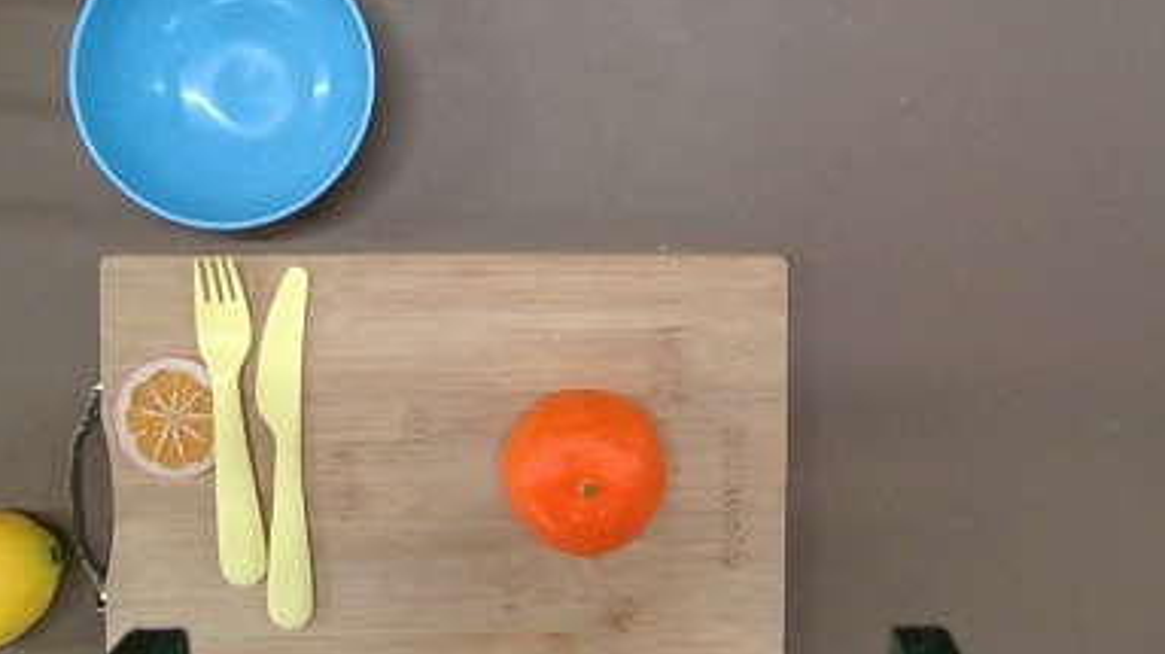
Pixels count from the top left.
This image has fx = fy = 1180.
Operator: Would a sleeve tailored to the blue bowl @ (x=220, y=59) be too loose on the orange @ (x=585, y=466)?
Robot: yes
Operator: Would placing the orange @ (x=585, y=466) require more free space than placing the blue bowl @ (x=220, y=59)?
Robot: no
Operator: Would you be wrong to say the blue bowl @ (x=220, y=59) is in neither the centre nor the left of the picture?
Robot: yes
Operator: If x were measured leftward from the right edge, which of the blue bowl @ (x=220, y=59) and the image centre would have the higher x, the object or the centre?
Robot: the object
